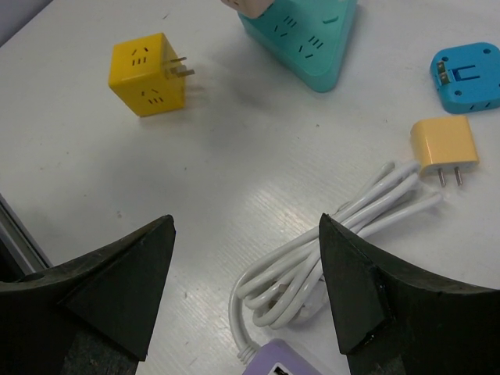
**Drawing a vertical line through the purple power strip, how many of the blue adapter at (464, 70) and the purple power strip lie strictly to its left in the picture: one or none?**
None

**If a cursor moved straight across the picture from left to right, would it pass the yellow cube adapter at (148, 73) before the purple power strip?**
Yes

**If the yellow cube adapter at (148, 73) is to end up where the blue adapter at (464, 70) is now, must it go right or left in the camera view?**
Right

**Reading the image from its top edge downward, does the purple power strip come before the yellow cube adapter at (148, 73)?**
No

